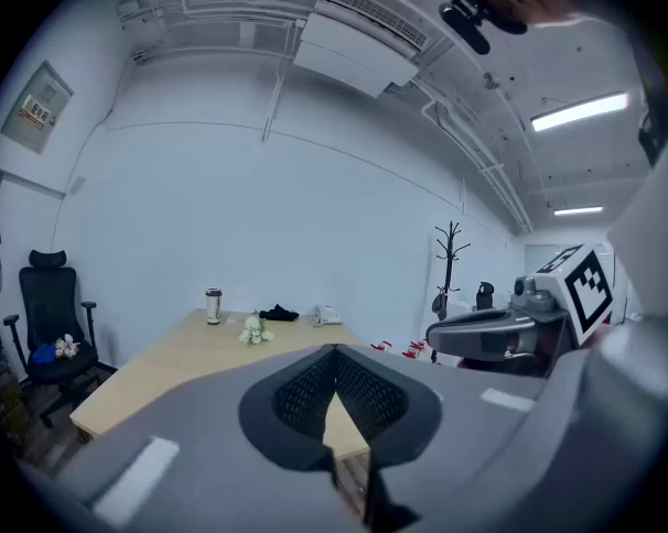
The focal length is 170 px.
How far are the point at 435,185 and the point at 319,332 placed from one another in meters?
2.178

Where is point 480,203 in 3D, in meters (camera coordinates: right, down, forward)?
(2.622, -1.152, 2.299)

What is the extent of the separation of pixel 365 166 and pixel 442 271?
1.524 metres

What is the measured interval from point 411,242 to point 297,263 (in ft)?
3.892

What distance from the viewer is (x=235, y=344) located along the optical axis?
0.631 metres

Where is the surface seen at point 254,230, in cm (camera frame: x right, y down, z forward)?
(-55.4, -24.9, 107.9)

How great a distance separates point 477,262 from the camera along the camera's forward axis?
2206mm

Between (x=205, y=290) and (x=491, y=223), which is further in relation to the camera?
(x=491, y=223)

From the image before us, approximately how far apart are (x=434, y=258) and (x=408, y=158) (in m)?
1.222

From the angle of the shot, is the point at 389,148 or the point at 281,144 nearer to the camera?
the point at 281,144

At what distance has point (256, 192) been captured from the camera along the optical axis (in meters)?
1.070

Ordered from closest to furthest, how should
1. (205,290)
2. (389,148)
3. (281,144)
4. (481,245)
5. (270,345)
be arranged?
(270,345), (205,290), (281,144), (389,148), (481,245)

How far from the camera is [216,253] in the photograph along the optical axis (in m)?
0.990

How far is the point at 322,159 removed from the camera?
1.244 metres

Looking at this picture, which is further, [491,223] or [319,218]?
[491,223]

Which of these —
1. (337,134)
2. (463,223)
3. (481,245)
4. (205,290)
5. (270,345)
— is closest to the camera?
(270,345)

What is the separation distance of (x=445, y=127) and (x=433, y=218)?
112.8 centimetres

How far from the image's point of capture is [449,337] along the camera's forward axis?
126 mm

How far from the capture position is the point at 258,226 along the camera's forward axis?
3.573 feet

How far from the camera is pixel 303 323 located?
1045 mm

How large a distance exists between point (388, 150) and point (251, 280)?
71.43 inches

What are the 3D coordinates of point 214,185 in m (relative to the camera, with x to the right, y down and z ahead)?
(-0.838, -0.568, 0.956)

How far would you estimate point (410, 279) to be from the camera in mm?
1633
